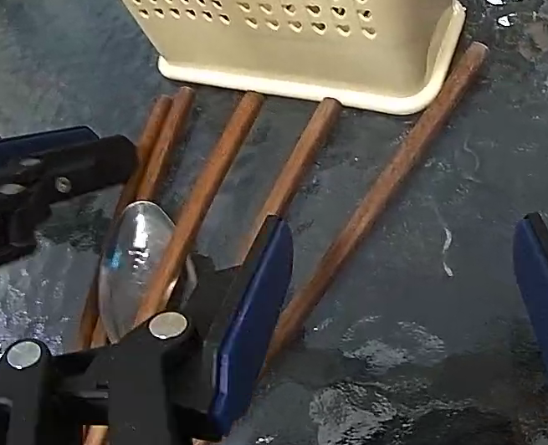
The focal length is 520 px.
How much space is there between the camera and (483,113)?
0.542 feet

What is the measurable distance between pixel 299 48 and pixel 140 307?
0.104 metres

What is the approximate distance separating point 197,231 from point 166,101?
0.069m

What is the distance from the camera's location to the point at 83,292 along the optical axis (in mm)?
193

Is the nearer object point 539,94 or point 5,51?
point 539,94

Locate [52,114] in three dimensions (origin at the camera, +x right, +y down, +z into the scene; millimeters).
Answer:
(-121, -50, 255)

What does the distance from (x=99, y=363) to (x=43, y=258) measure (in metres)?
0.144

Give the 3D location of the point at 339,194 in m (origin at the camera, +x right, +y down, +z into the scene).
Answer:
(0.022, -0.009, 0.172)

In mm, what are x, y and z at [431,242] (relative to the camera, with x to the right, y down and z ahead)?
(47, 7, 153)

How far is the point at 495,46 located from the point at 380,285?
10.4 centimetres

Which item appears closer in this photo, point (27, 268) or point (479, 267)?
point (479, 267)

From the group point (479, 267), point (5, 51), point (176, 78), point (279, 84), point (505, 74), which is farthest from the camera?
point (5, 51)

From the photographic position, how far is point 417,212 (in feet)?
0.521

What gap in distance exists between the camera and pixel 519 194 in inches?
5.83

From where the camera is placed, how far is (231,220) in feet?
0.600

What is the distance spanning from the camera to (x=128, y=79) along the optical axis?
0.799 ft

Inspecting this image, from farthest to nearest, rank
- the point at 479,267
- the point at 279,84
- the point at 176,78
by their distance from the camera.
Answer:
1. the point at 176,78
2. the point at 279,84
3. the point at 479,267

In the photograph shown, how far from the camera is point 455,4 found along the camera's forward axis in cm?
18.3

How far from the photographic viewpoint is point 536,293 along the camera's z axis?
95mm

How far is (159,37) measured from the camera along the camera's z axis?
0.208 meters

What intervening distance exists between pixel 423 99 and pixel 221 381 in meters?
0.129

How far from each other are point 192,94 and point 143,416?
16.9 centimetres

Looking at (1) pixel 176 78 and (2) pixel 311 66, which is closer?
(2) pixel 311 66
